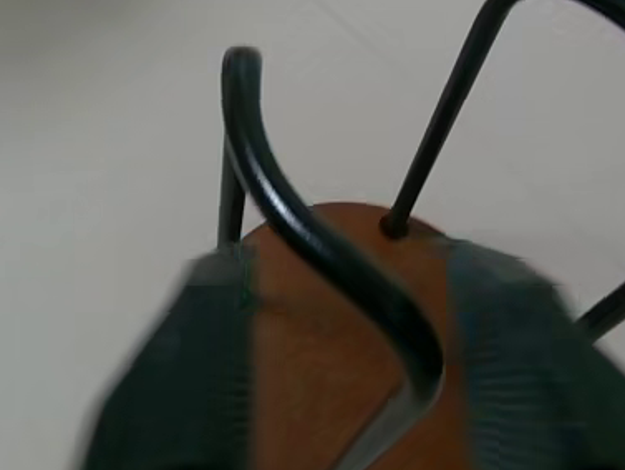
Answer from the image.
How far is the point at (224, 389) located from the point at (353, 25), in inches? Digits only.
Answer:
11
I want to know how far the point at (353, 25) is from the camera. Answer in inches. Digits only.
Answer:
12
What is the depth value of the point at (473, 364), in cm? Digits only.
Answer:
8
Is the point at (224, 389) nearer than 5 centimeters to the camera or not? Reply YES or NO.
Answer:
NO.
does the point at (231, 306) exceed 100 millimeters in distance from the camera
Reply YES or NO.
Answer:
NO.
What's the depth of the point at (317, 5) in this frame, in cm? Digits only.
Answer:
31
